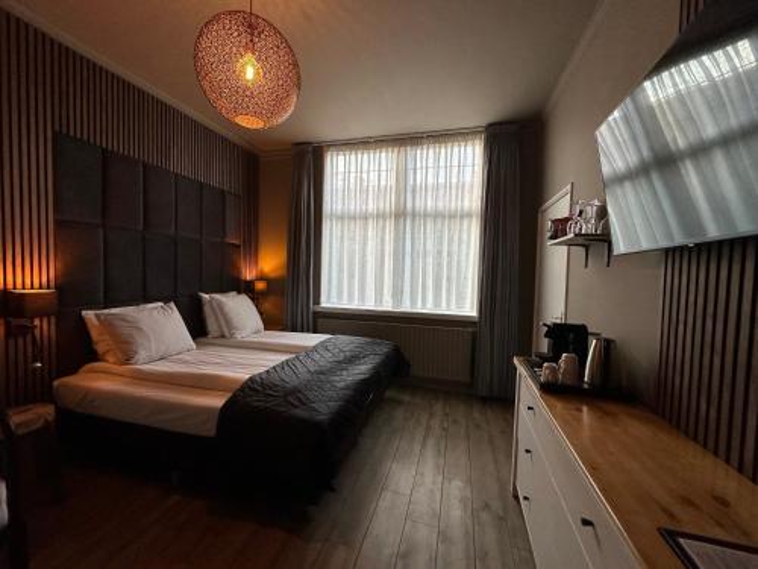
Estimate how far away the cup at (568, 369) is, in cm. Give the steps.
Opposite edges: (568, 353), (568, 385)
Actual span ≈ 14.4 cm
Span in the image = 385 − 353 = 32 px
Focal length ≈ 320 px
Distance = focal length × actual span / span in the image = 320 × 14.4 / 32 = 144.0 cm
